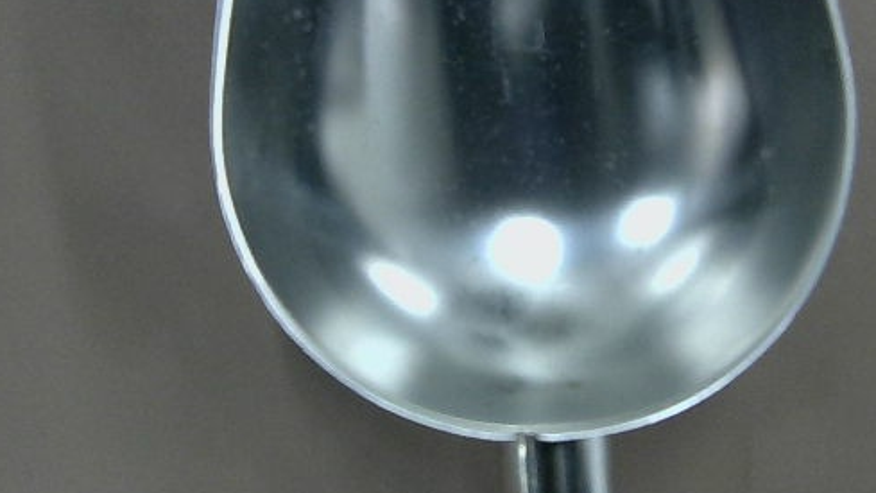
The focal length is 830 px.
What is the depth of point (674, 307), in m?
0.16
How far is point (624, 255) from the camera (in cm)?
15.9
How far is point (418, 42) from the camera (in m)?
0.16
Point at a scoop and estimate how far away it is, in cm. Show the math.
Position in the image: (532, 81)
Edge pixels: (217, 175), (848, 175)
Span in pixels = 848 − 217 = 631 px
True span ≈ 11.8 cm
Depth = focal length × true span / span in pixels = 830 × 11.8 / 631 = 15.5 cm
